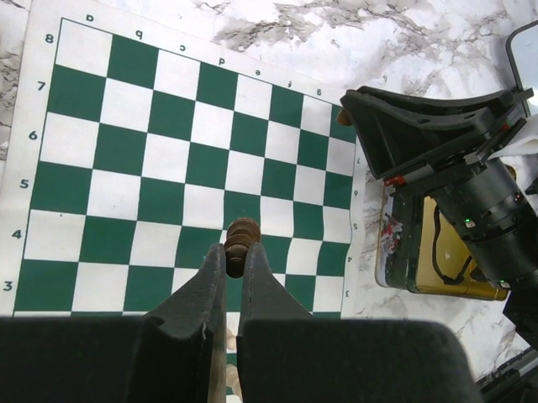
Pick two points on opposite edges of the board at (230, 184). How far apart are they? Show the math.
True size ≈ 32.8 cm
Opposite edges: (8, 153), (361, 203)
Size in pixels = √((361 − 8)² + (203 − 153)²) = 357 px
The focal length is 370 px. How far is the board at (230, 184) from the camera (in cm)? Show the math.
Distance = focal length × true size ÷ size in pixels = 370 × 32.8 ÷ 357 = 34.0 cm
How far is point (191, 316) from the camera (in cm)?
7.7
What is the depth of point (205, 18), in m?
0.328
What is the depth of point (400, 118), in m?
0.285
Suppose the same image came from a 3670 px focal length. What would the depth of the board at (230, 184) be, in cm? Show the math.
Distance = focal length × true size ÷ size in pixels = 3670 × 32.8 ÷ 357 = 337.2 cm
